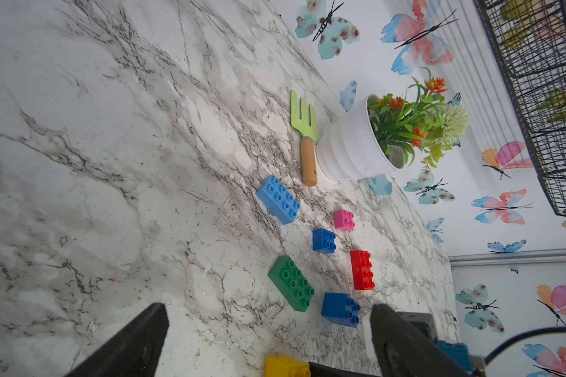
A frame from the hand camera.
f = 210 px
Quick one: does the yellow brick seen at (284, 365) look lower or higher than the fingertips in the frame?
Lower
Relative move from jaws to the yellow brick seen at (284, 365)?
0.017 meters to the right, 0.156 meters down, 0.055 meters forward
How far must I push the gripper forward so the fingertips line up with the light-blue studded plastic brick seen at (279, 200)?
0.192 meters
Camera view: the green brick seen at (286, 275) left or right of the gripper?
Right
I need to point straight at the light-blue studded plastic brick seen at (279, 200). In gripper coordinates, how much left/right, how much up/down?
0.018 meters to the right, 0.053 meters down
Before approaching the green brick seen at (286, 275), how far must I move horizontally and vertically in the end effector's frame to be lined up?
0.024 meters to the right, 0.117 meters down
